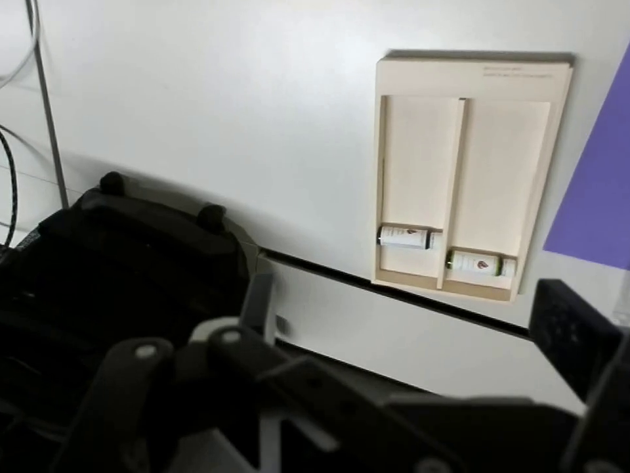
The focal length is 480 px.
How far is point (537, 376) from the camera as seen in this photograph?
675 mm

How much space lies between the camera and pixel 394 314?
0.70 m

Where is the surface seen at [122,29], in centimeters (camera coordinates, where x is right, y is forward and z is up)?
(-23.8, 59.8, 25.7)

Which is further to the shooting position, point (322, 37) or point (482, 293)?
point (482, 293)

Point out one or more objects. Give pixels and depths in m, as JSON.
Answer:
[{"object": "pale wooden tray", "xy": [419, 158], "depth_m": 0.562}]

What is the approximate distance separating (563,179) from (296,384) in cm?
52.2

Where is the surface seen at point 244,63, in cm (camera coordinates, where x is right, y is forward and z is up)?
(-8.4, 57.2, 20.5)

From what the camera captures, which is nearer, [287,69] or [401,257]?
[287,69]

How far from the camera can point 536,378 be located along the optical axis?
2.221ft

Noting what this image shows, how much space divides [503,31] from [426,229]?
0.24m

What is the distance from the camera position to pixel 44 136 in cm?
72.8

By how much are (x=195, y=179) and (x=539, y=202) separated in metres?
0.45

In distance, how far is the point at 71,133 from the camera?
27.94 inches

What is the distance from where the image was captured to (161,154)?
678 millimetres

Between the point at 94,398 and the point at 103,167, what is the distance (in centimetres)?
70.3

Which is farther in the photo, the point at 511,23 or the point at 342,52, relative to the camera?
the point at 342,52

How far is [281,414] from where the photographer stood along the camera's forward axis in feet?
0.29

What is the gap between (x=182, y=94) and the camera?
620mm
